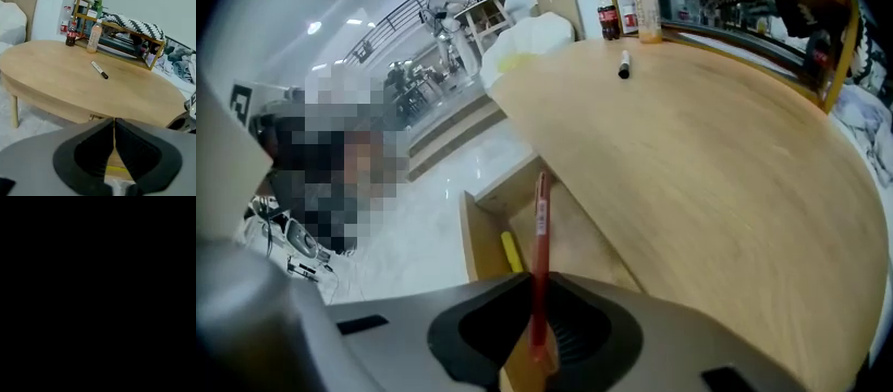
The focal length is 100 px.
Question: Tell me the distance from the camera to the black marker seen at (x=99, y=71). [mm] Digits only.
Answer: 482

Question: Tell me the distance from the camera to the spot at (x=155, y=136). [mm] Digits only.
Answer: 69

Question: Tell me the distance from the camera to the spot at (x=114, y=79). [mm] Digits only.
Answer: 476

